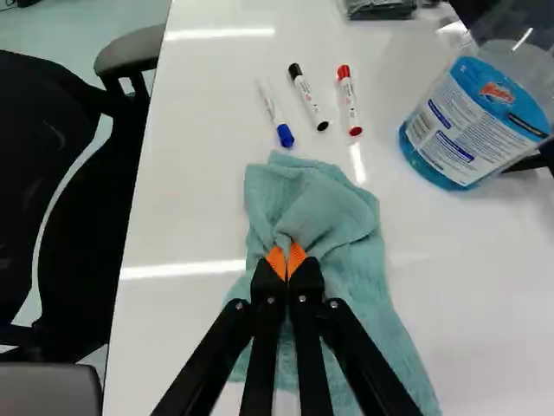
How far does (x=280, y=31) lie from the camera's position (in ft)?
1.139

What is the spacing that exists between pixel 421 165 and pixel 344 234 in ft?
0.455

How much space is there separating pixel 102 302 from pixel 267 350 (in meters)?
0.452

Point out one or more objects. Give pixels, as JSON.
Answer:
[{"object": "green towel", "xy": [325, 212]}]

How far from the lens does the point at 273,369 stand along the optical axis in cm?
9.1

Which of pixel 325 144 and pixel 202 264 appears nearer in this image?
pixel 202 264

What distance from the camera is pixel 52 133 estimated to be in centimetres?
39.4

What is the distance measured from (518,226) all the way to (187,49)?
1.720 feet

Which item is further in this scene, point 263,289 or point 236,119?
point 236,119

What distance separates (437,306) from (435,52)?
0.401 metres

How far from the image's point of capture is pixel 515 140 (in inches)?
6.46

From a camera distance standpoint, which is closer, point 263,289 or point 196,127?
point 263,289

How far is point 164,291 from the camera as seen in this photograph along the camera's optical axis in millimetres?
205

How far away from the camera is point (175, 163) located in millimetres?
258

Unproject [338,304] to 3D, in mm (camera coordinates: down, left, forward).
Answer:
(52, -31, 123)

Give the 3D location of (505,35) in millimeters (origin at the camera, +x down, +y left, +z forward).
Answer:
(-132, -161, 140)

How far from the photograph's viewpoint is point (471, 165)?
20.1cm

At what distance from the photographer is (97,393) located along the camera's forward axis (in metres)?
0.177
